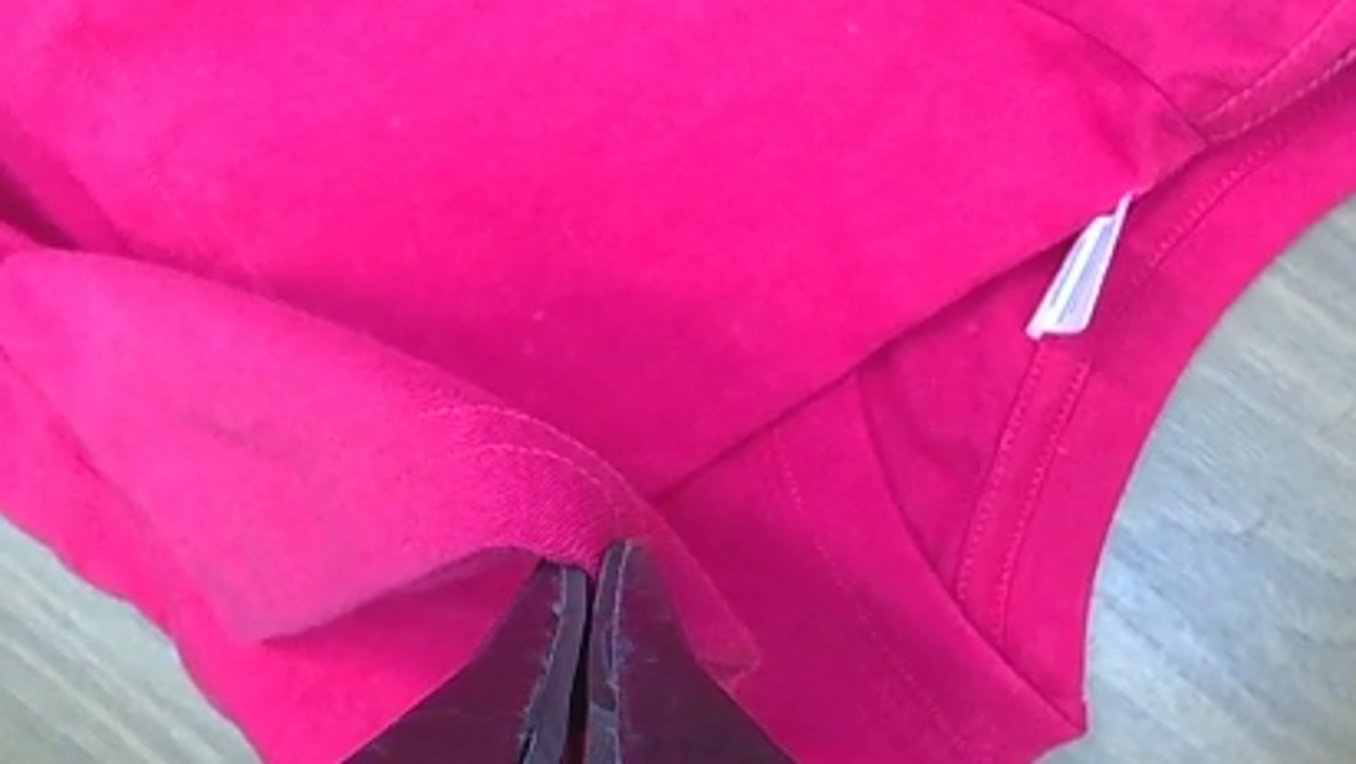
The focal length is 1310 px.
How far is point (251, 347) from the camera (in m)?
0.241
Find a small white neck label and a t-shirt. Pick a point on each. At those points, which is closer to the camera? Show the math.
Small white neck label: pixel (1074, 294), depth ~ 25.2 cm
T-shirt: pixel (399, 107), depth ~ 28.5 cm
Depths: 25.2 < 28.5
Answer: small white neck label
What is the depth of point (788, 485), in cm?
26.9
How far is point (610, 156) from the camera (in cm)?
27.8
